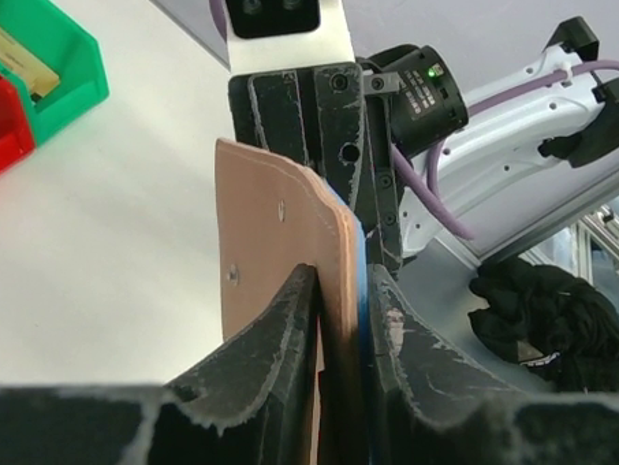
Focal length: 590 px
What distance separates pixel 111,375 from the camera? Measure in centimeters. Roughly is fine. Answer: 54 cm
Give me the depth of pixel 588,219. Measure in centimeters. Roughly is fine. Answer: 133 cm
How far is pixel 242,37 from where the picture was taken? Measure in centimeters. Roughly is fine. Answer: 28 cm
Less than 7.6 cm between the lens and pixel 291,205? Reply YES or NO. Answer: NO
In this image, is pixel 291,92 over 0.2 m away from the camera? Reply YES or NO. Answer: YES
